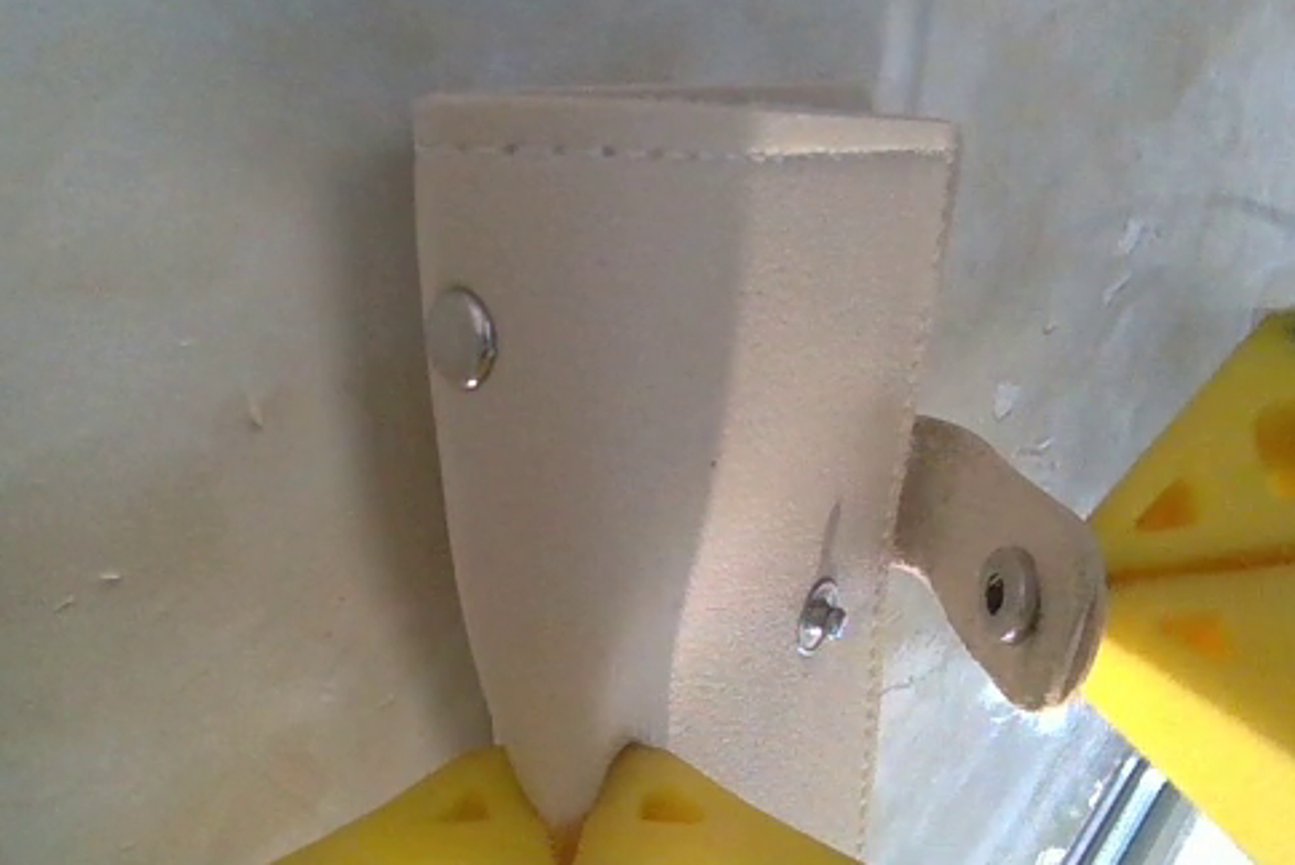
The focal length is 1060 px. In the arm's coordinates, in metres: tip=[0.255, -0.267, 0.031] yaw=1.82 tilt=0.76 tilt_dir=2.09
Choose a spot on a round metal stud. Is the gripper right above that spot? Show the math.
Round metal stud: pixel (456, 325)
Where the gripper would land: (442, 736)
Gap right in the picture: about -0.010 m
Gap up in the picture: about 0.045 m
Picture right, in the arm's axes = (cos(yaw), sin(yaw)) = (cos(1.82), sin(1.82)) = (-0.247, 0.969)
Picture up, in the arm's axes = (-sin(yaw), cos(yaw)) = (-0.969, -0.247)
Move = gap right * picture right + gap up * picture up = -0.010 * (-0.247, 0.969) + 0.045 * (-0.969, -0.247) = (-0.041, -0.021) m
Target = tip + move = (0.255, -0.267) + (-0.041, -0.021) = (0.214, -0.288) m
Distance to move = sqrt((-0.041)^2 + (-0.021)^2) = 0.046 m
Lined up (within 0.02 m)? 0.046 >= 0.02, so no
